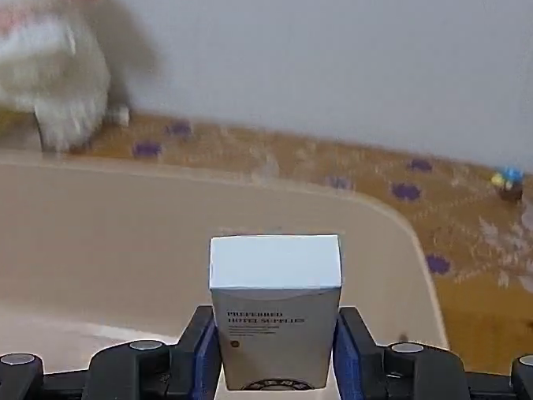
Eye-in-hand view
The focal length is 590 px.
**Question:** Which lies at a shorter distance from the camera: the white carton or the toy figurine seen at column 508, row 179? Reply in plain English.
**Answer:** That's the white carton.

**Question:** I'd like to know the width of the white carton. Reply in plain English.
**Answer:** About 0.027 m, judging by the image.

